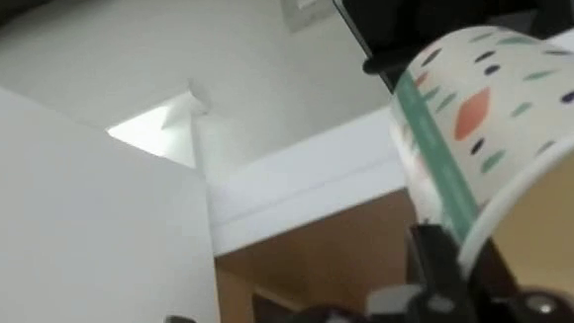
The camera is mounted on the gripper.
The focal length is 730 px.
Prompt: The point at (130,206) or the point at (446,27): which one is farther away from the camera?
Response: the point at (446,27)

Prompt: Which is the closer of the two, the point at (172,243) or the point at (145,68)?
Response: the point at (172,243)

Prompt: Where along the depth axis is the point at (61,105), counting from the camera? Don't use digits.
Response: forty-three inches

